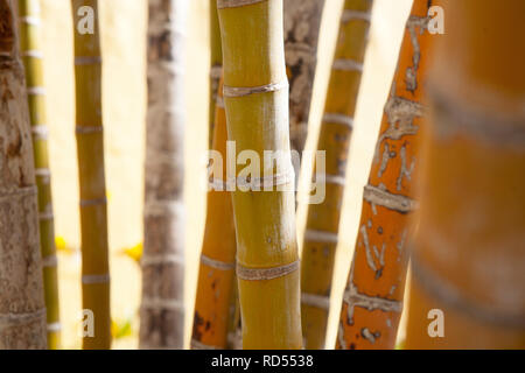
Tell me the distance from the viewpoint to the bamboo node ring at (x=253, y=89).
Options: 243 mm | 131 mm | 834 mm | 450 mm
834 mm
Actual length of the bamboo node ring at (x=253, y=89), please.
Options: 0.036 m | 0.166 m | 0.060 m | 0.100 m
0.060 m
